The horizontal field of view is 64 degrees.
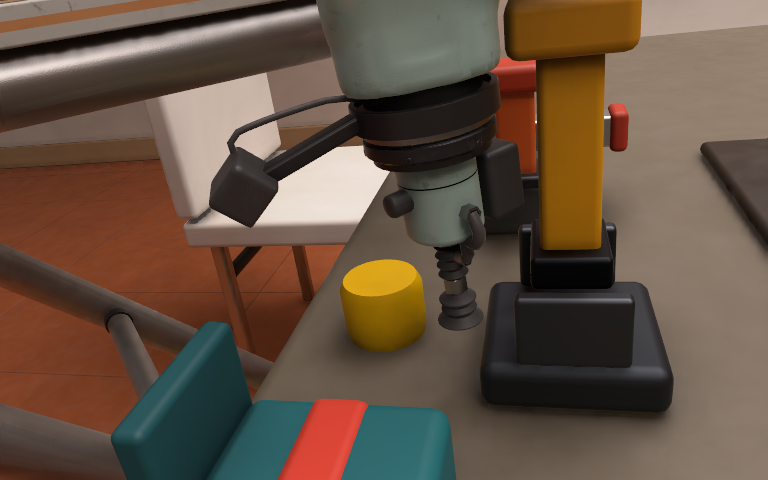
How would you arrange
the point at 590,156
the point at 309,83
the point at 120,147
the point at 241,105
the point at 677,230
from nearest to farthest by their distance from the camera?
1. the point at 590,156
2. the point at 677,230
3. the point at 241,105
4. the point at 309,83
5. the point at 120,147

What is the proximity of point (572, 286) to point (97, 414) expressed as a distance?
1.561m

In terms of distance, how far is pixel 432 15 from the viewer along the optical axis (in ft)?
0.795

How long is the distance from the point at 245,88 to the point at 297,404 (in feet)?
4.650

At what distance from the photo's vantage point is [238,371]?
271 millimetres

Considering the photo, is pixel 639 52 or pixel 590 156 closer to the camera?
pixel 590 156

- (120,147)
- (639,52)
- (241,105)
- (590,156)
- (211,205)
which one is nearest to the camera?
(211,205)

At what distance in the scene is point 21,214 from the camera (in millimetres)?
3108

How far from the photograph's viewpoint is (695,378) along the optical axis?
33.3 centimetres

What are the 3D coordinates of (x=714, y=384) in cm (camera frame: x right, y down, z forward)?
(17.5, 7.7, 32.7)

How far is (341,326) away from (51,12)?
0.270 meters

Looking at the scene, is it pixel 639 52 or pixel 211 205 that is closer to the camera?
pixel 211 205

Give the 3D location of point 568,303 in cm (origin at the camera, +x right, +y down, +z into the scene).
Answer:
(8.8, 3.0, 29.5)

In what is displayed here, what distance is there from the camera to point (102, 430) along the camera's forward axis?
1.510m

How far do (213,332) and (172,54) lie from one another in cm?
24.6

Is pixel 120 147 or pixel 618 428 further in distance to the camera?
pixel 120 147

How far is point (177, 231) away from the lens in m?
2.625

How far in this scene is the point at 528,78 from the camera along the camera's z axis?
421 mm

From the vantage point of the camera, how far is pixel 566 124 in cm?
28.7

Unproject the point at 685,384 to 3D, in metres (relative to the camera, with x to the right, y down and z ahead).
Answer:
(0.161, 0.077, 0.330)

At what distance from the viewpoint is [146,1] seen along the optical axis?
0.406m

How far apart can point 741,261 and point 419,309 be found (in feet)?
0.767

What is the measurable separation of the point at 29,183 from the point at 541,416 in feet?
12.966
